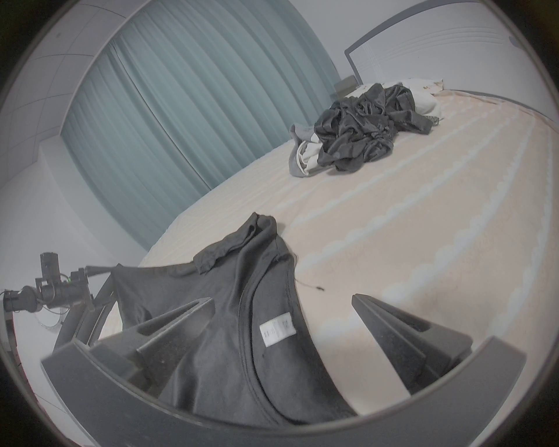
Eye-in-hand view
Out of the surface at (x=169, y=334) and the surface at (x=231, y=246), which is closer in?
1: the surface at (x=231, y=246)
2: the surface at (x=169, y=334)
2
Distance of the surface at (x=221, y=337) from the lens?
1: 239 mm
2: 132 mm
2
What's the camera depth reading for the surface at (x=308, y=204)?
1: 100 mm
2: 63 mm
3: 254 mm
4: 160 mm
3
Could you tell me how far apart the surface at (x=235, y=172) and the surface at (x=231, y=246) really are?
1: 2963 mm
2: 1410 mm
2
How far does the surface at (x=355, y=105) lie from the point of view of this shot?
1: 140 mm
2: 74 mm
3: 266 mm
3
camera to the surface at (x=298, y=102) distance pls
1: 2472 mm
2: 1163 mm
2
